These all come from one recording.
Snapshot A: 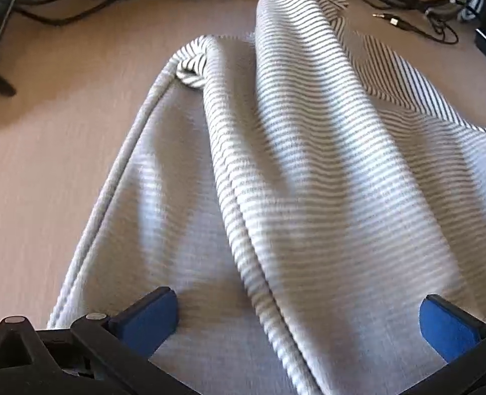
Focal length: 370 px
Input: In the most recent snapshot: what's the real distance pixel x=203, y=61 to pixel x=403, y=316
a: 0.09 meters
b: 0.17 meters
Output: b
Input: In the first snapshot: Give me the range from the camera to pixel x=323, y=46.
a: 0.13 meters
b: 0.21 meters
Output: b
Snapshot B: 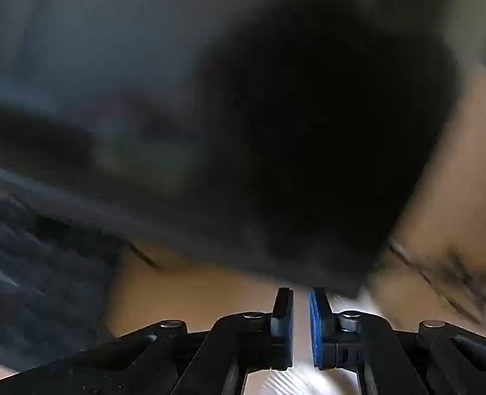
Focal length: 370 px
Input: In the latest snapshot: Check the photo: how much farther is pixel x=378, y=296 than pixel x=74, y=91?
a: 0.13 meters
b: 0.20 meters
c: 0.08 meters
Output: b
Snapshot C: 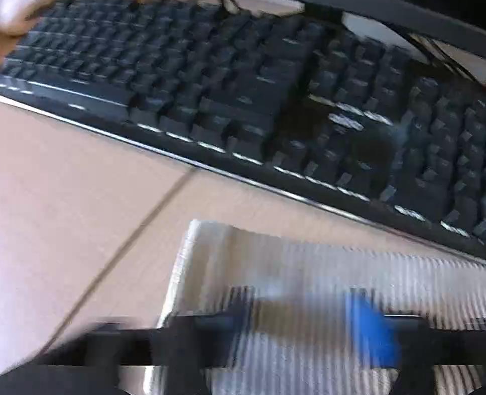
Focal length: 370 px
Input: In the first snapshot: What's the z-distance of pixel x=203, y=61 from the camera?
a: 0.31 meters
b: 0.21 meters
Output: b
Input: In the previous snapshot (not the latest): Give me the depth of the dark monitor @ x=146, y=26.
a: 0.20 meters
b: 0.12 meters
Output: a
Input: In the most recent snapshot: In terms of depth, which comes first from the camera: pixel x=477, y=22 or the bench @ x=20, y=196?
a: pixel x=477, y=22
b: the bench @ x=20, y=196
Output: a
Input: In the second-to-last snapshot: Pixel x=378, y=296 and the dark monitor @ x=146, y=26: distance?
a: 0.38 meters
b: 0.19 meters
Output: a
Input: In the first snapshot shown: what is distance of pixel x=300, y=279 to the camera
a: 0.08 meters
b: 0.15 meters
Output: b
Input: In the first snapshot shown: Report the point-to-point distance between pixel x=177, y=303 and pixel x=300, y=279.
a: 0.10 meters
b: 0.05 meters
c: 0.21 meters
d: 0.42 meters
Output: b
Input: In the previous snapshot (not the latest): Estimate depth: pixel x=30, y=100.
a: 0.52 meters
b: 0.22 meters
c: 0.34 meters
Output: b
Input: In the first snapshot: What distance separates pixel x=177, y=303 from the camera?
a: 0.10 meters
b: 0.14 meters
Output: b
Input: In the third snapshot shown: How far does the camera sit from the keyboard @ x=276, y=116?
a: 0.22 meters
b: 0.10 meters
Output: a
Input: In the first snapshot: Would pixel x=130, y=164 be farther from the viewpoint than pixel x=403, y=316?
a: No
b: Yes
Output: b
